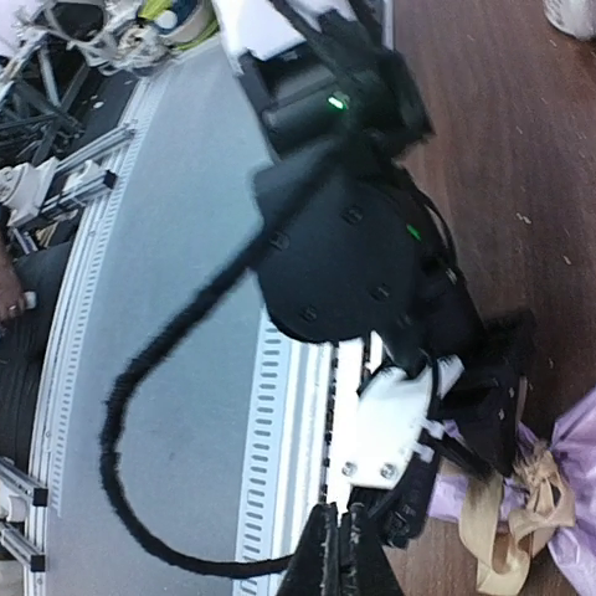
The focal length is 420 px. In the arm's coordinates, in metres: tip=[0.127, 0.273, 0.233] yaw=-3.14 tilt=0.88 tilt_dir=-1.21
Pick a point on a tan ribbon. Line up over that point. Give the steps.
Tan ribbon: at (504, 553)
Going straight down, the gripper lands at: (417, 491)
Gap right in the image ≈ 0.034 m
Gap up in the image ≈ -0.056 m
Image right, in the arm's axes = (cos(yaw), sin(yaw)) = (cos(-3.14), sin(-3.14)) = (-1.000, -0.002)
Image up, in the arm's axes = (-sin(yaw), cos(yaw)) = (0.002, -1.000)
Move = gap right × image right + gap up × image up = 0.034 × (-1.000, -0.002) + (-0.056) × (0.002, -1.000) = (-0.034, 0.056) m
Target = tip + move = (0.127, 0.273) + (-0.034, 0.056) = (0.093, 0.329) m
Length of the move = √((-0.034)² + 0.056²) = 0.066 m
Lined up already (within 0.02 m)? 0.066 ≥ 0.02, so no
